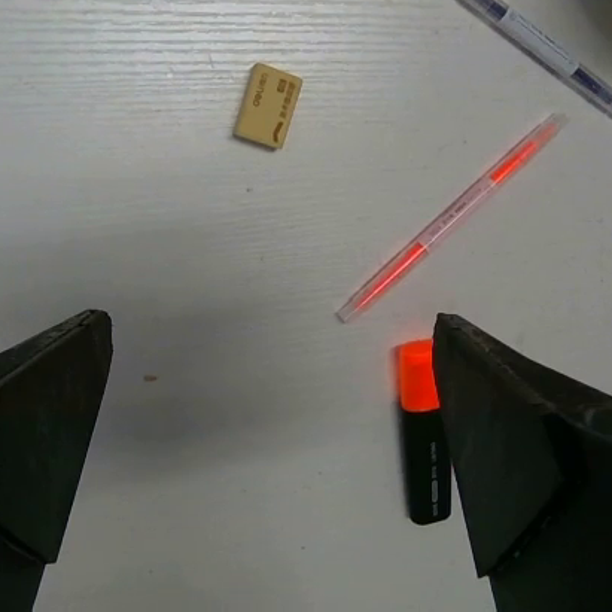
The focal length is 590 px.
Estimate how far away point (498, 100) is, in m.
0.292
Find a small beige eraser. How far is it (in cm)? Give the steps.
Location: (273, 91)
Edges: (257, 142), (278, 70)
Size in pixels = sqrt((278 - 257)**2 + (142 - 70)**2) = 75 px
Actual size ~ 3.2 cm
Depth = focal length * actual size / size in pixels = 590 * 3.2 / 75 = 25.2 cm
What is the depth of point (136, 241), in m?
0.267
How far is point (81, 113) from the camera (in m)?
0.251
